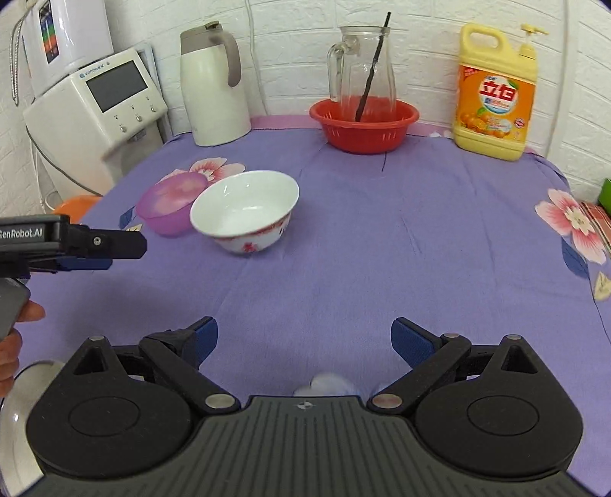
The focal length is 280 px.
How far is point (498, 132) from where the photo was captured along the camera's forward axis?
1.224 ft

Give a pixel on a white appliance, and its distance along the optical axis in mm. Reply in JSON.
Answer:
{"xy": [103, 111], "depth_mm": 454}

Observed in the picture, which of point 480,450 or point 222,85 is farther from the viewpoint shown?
point 222,85

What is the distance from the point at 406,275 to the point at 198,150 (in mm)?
472

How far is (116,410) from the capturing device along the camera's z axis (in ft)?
0.14

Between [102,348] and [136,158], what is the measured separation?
0.73 meters

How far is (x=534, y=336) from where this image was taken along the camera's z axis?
0.594ft

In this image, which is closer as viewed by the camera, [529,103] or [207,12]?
[529,103]

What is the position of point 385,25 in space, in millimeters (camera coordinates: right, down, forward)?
(123, -344, 327)

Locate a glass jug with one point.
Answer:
(363,65)

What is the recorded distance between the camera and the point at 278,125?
1.845 feet

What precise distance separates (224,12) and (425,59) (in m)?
0.43

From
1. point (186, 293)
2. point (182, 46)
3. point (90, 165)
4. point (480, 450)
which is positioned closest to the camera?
point (480, 450)

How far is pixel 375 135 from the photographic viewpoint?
39.5 centimetres

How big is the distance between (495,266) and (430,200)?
0.12 m

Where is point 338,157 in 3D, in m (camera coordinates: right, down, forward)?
(0.051, -0.144, 0.432)

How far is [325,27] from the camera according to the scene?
432mm

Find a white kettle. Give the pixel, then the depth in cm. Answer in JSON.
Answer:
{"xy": [216, 84], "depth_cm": 45.5}

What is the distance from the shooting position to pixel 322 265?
0.892 feet

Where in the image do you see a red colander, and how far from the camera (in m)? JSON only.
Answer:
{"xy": [363, 124], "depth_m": 0.373}

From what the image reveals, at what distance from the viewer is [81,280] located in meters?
0.29

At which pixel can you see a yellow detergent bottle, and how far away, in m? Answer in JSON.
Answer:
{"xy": [497, 92], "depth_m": 0.331}
